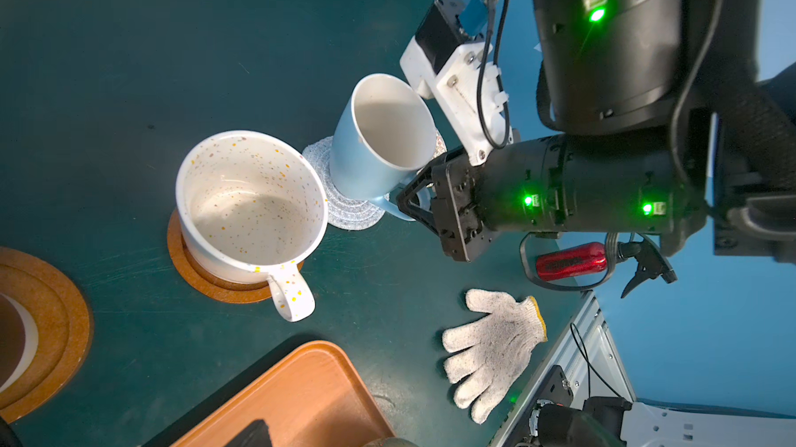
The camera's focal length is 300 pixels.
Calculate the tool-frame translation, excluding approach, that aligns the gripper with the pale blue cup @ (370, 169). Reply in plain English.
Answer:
In gripper coordinates, pointing the fingers straight at the pale blue cup @ (370, 169) calls for a shift of 4.0 centimetres left and 3.4 centimetres up.
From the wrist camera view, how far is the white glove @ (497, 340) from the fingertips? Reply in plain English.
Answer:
The separation between the fingertips and the white glove @ (497, 340) measures 37.6 centimetres.
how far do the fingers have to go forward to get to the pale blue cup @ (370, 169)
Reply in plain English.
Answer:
The forward offset of the pale blue cup @ (370, 169) from the gripper's fingertips along the gripper's pointing direction is 19.9 centimetres.
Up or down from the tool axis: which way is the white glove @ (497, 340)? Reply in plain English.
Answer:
In the gripper's frame, pointing straight at the white glove @ (497, 340) requires the gripper to move down.
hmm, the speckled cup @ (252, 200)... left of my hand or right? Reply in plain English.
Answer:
The lateral correction needed for the speckled cup @ (252, 200) is to the left.
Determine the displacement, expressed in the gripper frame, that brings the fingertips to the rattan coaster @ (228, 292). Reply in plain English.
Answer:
The TCP reaches the rattan coaster @ (228, 292) after a tool-frame translation of 16.2 centimetres left, 5.4 centimetres down and 15.7 centimetres forward.
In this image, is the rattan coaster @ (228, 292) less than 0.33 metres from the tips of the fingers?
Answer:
yes
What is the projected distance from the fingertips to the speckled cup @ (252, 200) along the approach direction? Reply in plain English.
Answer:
The along-axis distance from the fingertips to the speckled cup @ (252, 200) works out to 20.5 centimetres.
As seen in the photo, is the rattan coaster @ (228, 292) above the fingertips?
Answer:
Yes.
